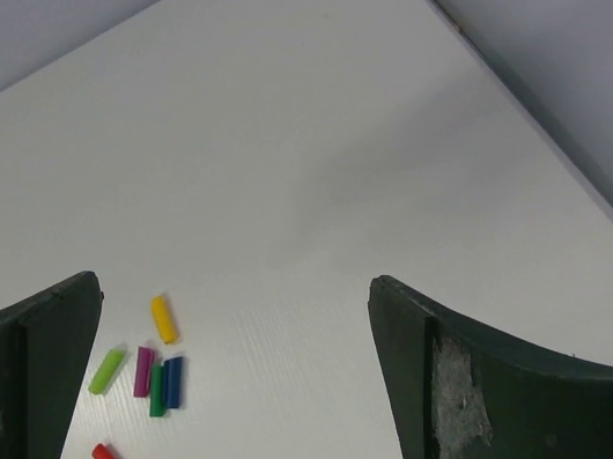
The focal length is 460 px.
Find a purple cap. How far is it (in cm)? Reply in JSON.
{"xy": [146, 355], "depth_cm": 38.5}
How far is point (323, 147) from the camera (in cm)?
41.6
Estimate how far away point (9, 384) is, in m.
0.095
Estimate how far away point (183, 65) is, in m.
0.505
